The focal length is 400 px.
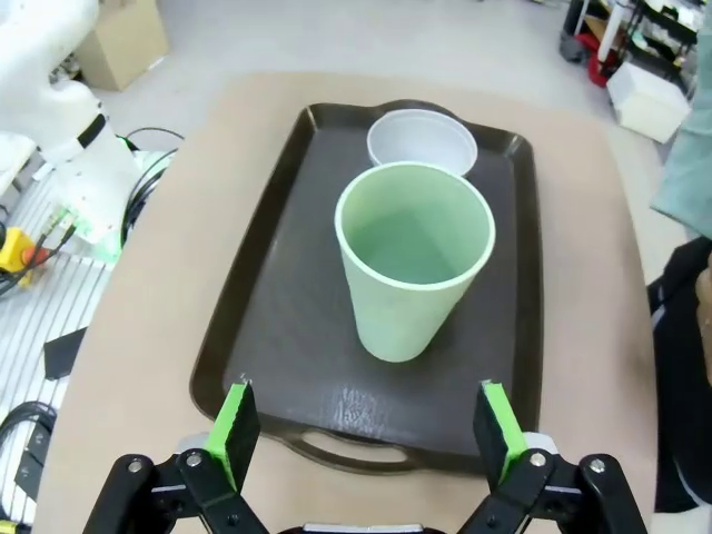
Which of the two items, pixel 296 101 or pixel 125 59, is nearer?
pixel 296 101

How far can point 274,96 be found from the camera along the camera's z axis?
0.538 meters

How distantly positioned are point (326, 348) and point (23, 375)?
1.744ft

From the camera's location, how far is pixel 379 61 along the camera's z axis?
2.070 m

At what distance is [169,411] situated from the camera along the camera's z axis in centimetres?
32.3

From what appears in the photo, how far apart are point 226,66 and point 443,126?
7.154 feet

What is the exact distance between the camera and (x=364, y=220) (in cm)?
26.1

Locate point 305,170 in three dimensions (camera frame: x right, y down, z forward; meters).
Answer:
(-0.065, -0.122, 0.454)

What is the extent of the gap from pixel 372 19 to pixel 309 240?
8.548 feet

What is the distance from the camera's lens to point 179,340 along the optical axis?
0.356 m

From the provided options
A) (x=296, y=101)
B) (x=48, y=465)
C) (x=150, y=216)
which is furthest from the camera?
(x=296, y=101)

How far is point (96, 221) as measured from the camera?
550 mm

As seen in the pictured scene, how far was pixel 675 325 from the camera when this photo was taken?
1.124ft

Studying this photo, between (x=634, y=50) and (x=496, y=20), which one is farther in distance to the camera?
(x=496, y=20)

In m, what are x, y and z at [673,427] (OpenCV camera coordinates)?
(0.319, 0.155, 0.304)

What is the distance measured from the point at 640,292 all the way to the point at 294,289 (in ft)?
1.233

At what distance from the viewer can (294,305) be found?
37.0 centimetres
